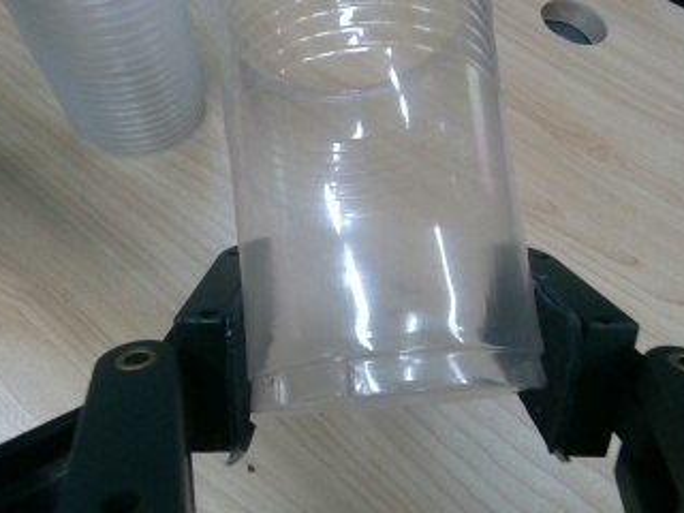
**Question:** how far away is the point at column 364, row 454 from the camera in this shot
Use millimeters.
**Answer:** Maybe 186 millimeters.

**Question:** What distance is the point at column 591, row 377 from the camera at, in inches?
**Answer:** The depth is 2.9 inches.

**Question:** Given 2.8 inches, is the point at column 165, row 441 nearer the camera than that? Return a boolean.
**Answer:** true

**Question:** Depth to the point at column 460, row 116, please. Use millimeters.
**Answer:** Maybe 76 millimeters.

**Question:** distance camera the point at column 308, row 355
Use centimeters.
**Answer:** Its depth is about 7.0 centimeters.

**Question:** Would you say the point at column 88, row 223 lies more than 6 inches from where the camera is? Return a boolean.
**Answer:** true

